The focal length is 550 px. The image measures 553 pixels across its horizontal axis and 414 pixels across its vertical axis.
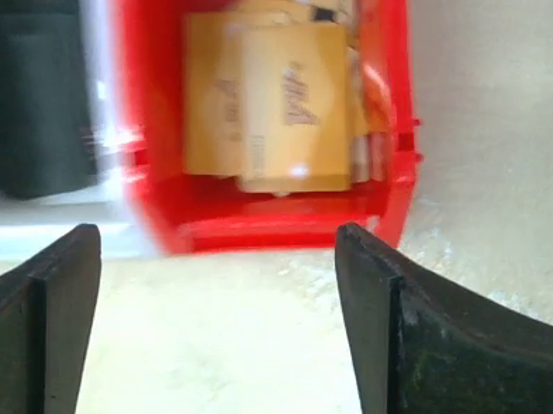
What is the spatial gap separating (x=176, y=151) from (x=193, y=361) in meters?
0.13

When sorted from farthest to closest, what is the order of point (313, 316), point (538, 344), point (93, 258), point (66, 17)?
point (313, 316) > point (66, 17) > point (93, 258) > point (538, 344)

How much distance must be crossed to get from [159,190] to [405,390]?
18.4 cm

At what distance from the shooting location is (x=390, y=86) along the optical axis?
23.2 cm

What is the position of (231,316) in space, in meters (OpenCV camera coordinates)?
(-0.027, 0.064, 0.330)

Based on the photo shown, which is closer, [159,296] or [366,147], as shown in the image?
[366,147]

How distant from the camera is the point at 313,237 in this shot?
0.28m

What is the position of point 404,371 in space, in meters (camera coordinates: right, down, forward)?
(0.022, 0.029, 0.102)

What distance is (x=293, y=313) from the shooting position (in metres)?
0.33

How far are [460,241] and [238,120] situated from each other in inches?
5.43

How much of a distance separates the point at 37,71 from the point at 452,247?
249 millimetres

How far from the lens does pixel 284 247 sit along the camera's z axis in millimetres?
281

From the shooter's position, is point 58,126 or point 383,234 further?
point 58,126

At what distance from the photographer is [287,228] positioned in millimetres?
273

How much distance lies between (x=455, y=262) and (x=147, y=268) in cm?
17.6

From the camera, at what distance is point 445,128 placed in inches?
11.96

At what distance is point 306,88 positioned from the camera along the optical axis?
290 mm

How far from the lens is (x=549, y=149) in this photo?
0.989 feet

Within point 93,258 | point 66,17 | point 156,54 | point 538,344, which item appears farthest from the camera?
point 66,17

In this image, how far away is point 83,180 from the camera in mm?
301

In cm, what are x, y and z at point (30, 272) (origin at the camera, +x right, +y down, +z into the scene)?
(-4.8, 1.3, 10.5)

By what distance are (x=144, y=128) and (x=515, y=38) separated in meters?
0.20

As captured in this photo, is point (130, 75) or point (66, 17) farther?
point (66, 17)
